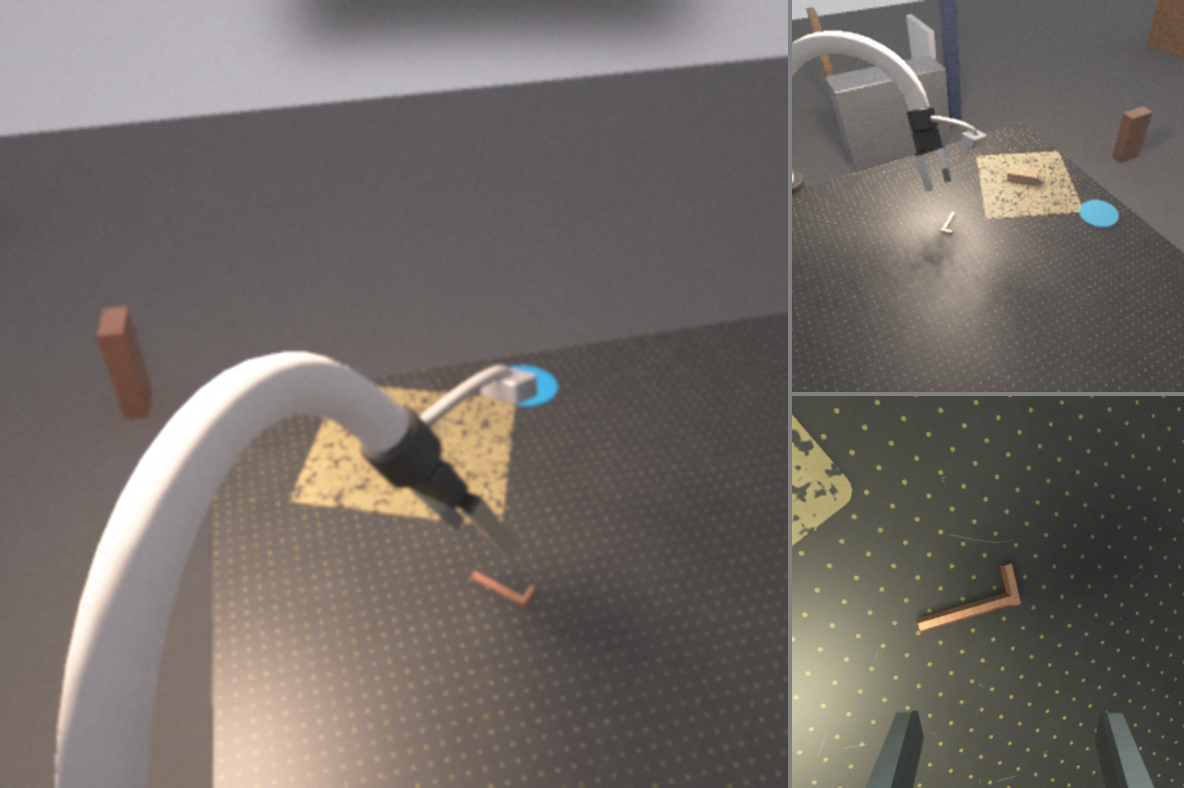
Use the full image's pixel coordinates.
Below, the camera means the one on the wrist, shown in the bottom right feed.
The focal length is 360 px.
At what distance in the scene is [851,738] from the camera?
22.9 cm

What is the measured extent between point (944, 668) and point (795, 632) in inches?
3.58

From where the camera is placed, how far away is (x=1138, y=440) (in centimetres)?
24.9

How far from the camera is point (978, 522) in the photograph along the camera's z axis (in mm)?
229

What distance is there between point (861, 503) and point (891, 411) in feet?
0.182

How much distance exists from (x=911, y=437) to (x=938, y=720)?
7.13 inches

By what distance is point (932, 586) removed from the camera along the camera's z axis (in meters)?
0.228

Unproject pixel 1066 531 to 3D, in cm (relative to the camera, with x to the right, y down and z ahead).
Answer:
(5.5, -4.2, 24.6)

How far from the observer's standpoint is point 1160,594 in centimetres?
27.3

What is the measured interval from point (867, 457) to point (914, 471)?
0.089 feet

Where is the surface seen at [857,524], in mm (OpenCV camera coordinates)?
(-76, -39, 212)

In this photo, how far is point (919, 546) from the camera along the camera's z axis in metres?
0.222

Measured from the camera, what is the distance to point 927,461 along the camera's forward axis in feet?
0.710

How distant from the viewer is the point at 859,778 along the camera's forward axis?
0.769 feet

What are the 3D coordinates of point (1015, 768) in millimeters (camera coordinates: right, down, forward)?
(20, 130, 263)

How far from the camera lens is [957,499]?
224 mm
